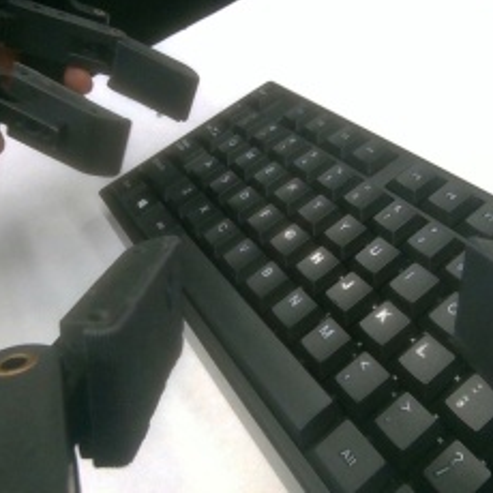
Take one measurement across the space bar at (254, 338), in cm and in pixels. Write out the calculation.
Physical size ≈ 1.7 cm
Edge pixels: (232, 356), (268, 328)
Size in the image = √((268 − 232)² + (356 − 328)²) = 46 px
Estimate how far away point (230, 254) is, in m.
0.203
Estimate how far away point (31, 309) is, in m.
0.239
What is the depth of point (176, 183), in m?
0.249
